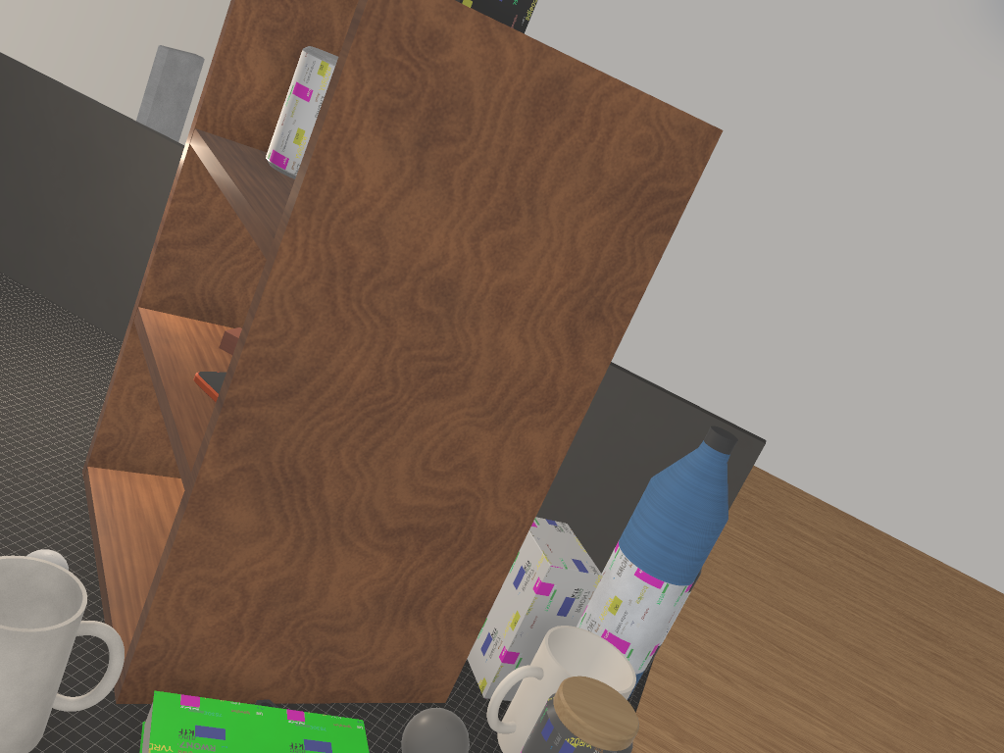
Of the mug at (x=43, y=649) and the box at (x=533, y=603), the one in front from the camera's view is the mug.
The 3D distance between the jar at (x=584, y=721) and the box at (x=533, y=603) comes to 17 centimetres.
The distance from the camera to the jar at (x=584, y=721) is 72 centimetres.
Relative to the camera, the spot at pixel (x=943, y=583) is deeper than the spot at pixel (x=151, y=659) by 398 centimetres.
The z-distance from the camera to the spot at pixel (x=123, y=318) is 155 centimetres.
